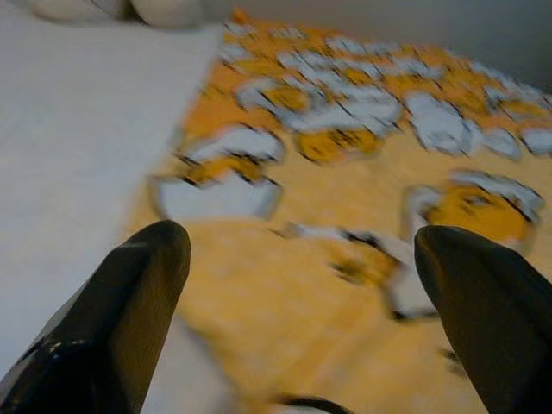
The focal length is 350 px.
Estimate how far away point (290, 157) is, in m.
0.445
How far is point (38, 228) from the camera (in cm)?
31.4
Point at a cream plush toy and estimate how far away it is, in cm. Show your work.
Location: (159, 13)
Edge pixels: (36, 14), (203, 14)
Size in the image = 203 − 36 = 167 px
Real size ≈ 43.9 cm
Distance = focal length × real size ÷ size in the image = 350 × 43.9 ÷ 167 = 92.0 cm
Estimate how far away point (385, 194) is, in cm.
40.1
